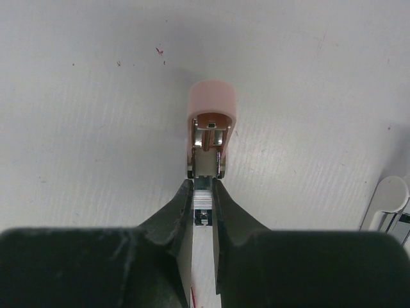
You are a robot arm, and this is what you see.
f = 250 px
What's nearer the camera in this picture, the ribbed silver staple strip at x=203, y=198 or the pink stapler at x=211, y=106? the pink stapler
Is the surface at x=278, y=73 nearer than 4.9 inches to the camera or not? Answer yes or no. no
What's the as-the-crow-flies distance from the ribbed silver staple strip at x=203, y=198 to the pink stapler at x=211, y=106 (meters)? ~0.076 meters
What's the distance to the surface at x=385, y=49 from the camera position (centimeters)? ~16.9 centimeters
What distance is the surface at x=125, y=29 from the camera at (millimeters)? ~159 millimeters
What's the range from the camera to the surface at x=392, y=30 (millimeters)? ~167 millimeters
